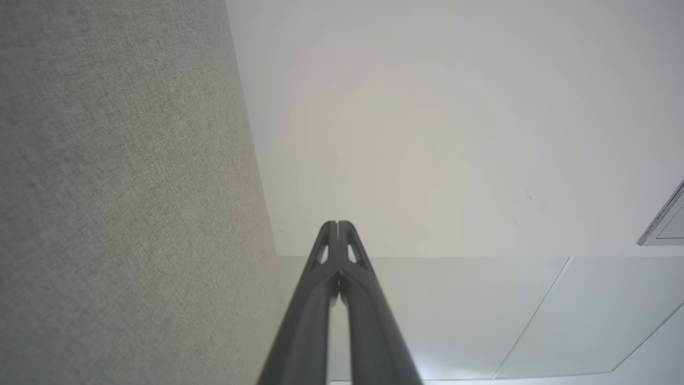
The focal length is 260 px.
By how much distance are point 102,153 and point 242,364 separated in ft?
0.979

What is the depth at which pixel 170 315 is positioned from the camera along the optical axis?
194 millimetres

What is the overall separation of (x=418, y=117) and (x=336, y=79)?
0.535ft

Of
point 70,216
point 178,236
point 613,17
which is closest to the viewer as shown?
point 70,216

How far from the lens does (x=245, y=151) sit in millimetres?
379

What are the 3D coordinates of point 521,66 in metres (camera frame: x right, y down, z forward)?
(0.302, -0.233, 0.430)

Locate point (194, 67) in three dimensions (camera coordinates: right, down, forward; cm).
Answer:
(-13.9, -12.8, 24.1)

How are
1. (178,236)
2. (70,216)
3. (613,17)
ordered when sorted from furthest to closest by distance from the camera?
1. (613,17)
2. (178,236)
3. (70,216)

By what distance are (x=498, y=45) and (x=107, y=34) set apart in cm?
50.6

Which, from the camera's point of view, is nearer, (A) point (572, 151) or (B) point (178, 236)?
(B) point (178, 236)

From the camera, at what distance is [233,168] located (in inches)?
12.95

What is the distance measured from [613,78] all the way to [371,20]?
1.413 ft

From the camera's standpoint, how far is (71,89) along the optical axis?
0.405 feet

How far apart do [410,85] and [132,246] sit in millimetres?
450

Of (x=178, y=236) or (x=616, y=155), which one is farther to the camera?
(x=616, y=155)

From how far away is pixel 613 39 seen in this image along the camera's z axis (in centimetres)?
39.6

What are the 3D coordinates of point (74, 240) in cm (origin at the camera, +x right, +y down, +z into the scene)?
(-13.6, 1.8, 12.6)

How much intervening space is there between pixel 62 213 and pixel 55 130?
0.040m

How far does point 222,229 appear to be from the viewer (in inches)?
11.40

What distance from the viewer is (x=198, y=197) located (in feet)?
0.788

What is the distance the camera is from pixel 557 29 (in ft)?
1.311

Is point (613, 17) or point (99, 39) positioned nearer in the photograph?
point (99, 39)

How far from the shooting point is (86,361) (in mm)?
130
